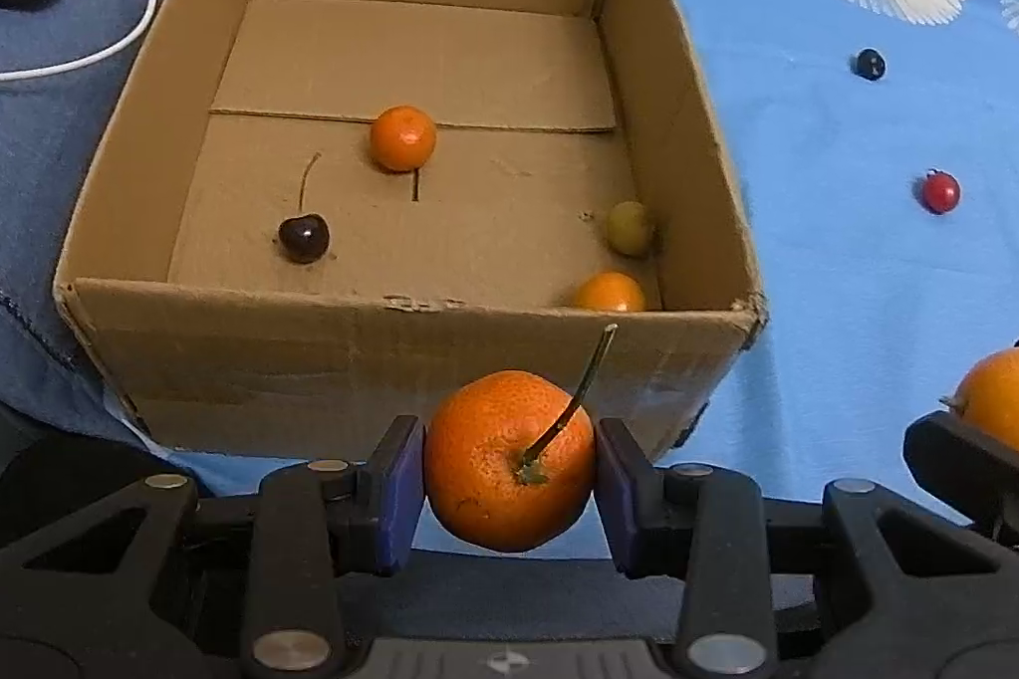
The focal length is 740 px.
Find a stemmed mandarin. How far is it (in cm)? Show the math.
Pixel: (504, 462)
Opposite edges: (432, 419), (594, 443)
Span in the image = sqrt((594 - 432)^2 + (443 - 419)^2) = 164 px
True span: about 3.1 cm
Depth = focal length * true span / span in the image = 740 * 3.1 / 164 = 14.0 cm
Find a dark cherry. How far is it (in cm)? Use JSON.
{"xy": [304, 238], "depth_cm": 36.7}
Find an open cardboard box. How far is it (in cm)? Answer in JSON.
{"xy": [394, 347], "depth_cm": 27.3}
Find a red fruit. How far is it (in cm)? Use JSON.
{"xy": [941, 192], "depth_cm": 49.5}
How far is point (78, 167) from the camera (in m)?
0.299
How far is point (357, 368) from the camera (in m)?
0.283
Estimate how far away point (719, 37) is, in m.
0.590
